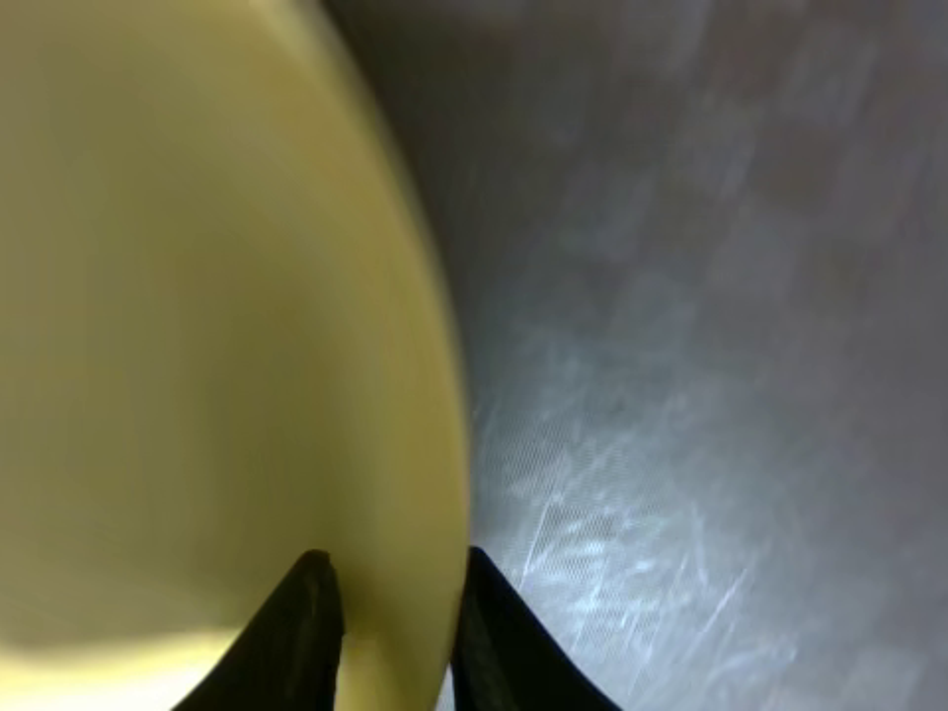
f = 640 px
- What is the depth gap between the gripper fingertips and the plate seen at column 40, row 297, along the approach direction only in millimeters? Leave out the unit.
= 9
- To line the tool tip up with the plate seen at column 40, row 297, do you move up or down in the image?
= up
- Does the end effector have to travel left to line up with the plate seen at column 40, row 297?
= yes
